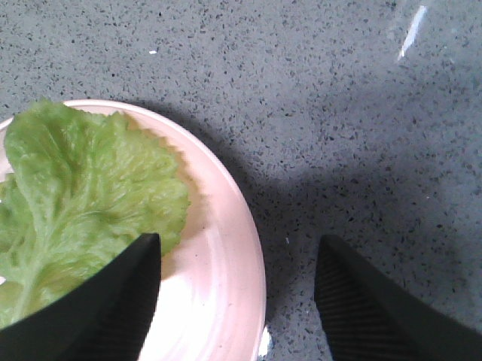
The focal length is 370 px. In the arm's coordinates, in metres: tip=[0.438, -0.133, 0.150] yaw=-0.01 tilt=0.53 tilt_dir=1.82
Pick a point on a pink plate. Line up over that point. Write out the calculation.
Pink plate: at (212, 304)
Spot straight below the gripper: (256, 247)
Gap right in the picture ≈ -0.024 m
Gap up in the picture ≈ -0.030 m
Picture right, in the arm's axes = (cos(yaw), sin(yaw)) = (cos(-0.01), sin(-0.01)) = (1.000, -0.010)
Picture up, in the arm's axes = (-sin(yaw), cos(yaw)) = (0.010, 1.000)
Move = gap right · picture right + gap up · picture up = -0.024 · (1.000, -0.010) + (-0.030) · (0.010, 1.000) = (-0.024, -0.030) m
New position = tip + move = (0.438, -0.133) + (-0.024, -0.030) = (0.414, -0.163) m
Length of the move = √((-0.024)² + (-0.030)²) = 0.038 m
Already lined up (within 0.02 m)? 0.038 ≥ 0.02, so no
